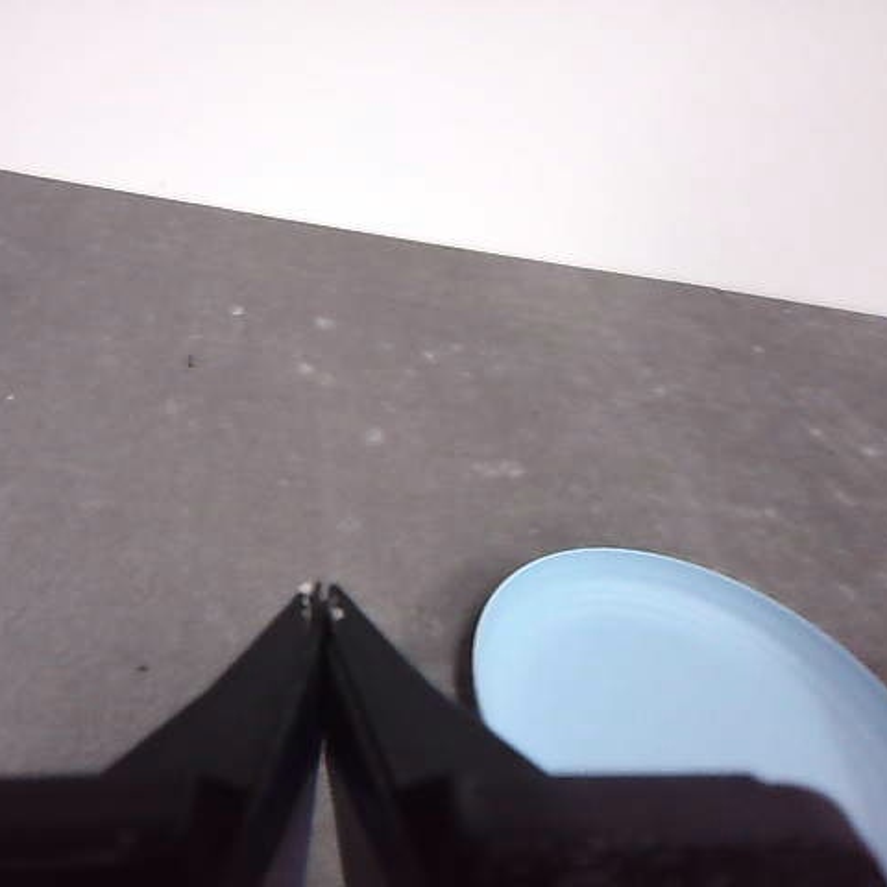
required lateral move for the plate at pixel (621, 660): right
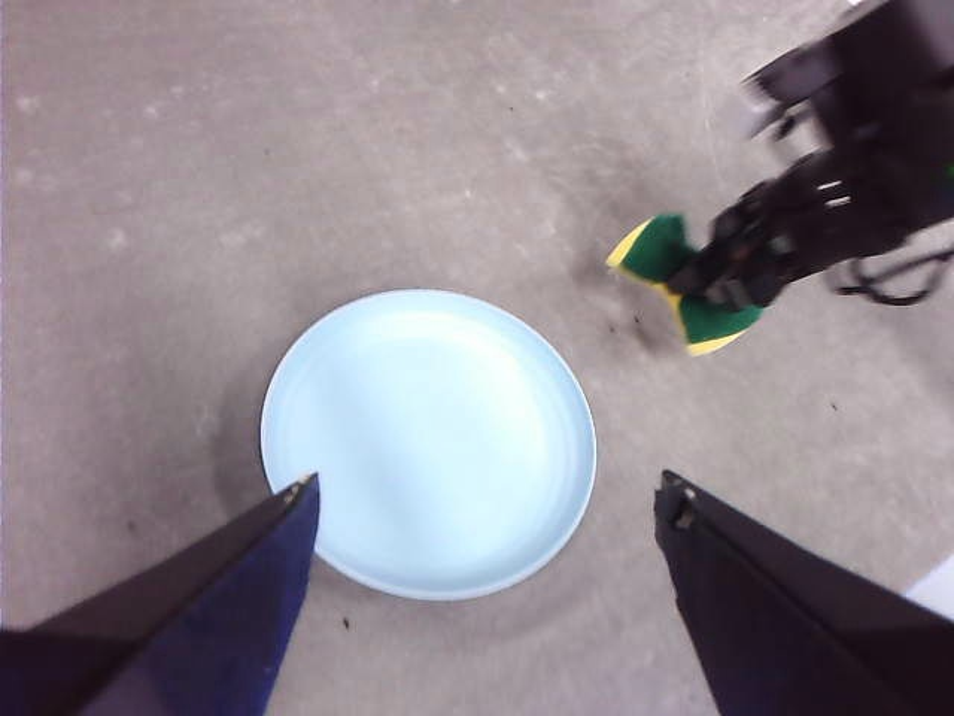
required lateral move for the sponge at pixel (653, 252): right
